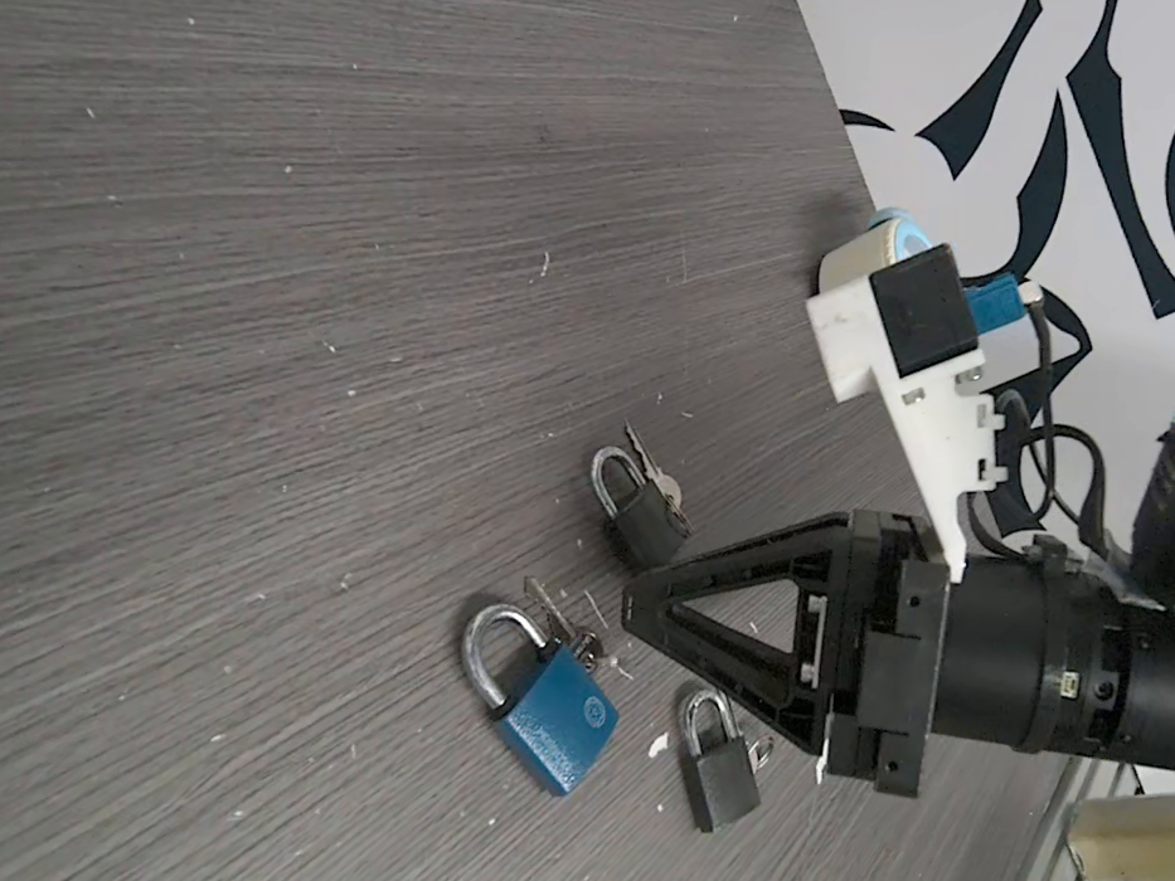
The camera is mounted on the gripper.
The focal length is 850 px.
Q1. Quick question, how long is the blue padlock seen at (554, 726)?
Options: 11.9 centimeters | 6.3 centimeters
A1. 6.3 centimeters

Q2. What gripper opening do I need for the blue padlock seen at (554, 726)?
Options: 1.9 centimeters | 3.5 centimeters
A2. 3.5 centimeters

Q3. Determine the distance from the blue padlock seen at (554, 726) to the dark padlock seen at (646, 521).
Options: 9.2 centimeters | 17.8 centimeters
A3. 9.2 centimeters

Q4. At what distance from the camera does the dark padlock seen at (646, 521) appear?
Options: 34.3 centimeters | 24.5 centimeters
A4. 34.3 centimeters

